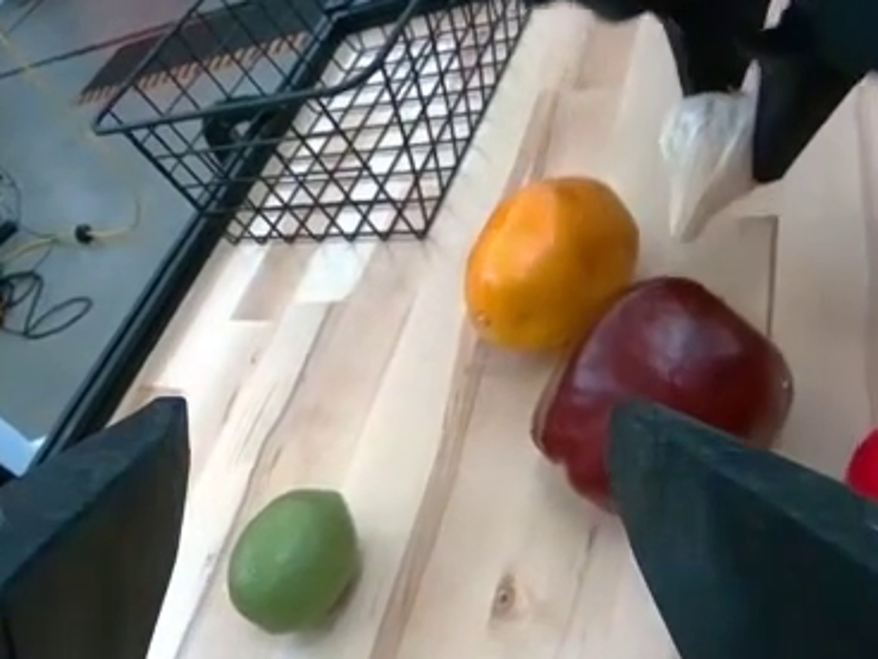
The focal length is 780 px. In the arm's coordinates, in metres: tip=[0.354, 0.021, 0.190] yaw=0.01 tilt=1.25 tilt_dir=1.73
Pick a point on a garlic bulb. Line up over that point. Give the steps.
Garlic bulb: pixel (707, 158)
Where the gripper would land: below the picture
Offset right in the picture: about 0.096 m
Offset up in the picture: about 0.196 m
Picture right, in the arm's axes = (cos(yaw), sin(yaw)) = (cos(0.01), sin(0.01)) = (1.000, 0.010)
Picture up, in the arm's axes = (-sin(yaw), cos(yaw)) = (-0.010, 1.000)
Move = offset right * picture right + offset up * picture up = 0.096 * (1.000, 0.010) + 0.196 * (-0.010, 1.000) = (0.094, 0.197) m
Target = tip + move = (0.354, 0.021) + (0.094, 0.197) = (0.448, 0.218) m
Length of the move = sqrt(0.094^2 + 0.197^2) = 0.218 m
Lined up already (within 0.02 m)? 0.218 >= 0.02, so no
